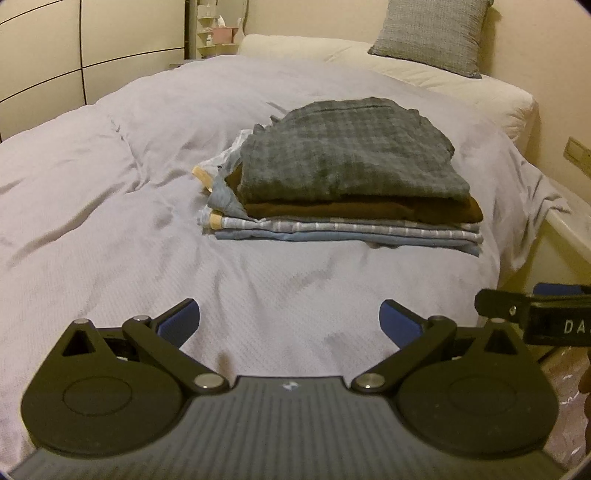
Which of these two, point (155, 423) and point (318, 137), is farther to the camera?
point (318, 137)

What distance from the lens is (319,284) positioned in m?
0.216

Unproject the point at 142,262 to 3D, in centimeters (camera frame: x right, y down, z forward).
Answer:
(-13.2, 2.2, 21.5)

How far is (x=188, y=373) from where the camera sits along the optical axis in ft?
0.204

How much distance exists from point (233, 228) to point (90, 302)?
5.84 inches

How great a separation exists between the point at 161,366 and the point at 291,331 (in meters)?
0.124

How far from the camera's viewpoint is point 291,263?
232 millimetres

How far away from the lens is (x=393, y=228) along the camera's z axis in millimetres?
253

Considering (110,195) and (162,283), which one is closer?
(162,283)

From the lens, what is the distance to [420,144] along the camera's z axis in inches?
11.55

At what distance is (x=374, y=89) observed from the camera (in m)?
0.645

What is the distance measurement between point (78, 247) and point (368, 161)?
12.20 inches

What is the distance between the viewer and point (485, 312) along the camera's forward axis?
14.0cm

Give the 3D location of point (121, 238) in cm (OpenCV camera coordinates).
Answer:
(-17.4, 0.1, 24.0)

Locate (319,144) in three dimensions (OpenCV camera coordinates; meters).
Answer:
(0.026, -0.092, 0.258)

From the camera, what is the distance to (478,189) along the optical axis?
341 mm

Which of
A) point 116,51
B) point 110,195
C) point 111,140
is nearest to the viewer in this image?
point 110,195

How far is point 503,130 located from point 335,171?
0.728 metres

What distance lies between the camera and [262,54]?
112.2cm

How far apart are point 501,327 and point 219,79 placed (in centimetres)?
74.6

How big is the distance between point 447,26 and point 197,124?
2.789 ft

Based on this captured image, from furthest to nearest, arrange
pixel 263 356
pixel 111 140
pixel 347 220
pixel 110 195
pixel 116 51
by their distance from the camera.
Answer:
pixel 116 51 > pixel 111 140 > pixel 110 195 > pixel 347 220 > pixel 263 356

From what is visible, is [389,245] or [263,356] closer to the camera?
[263,356]
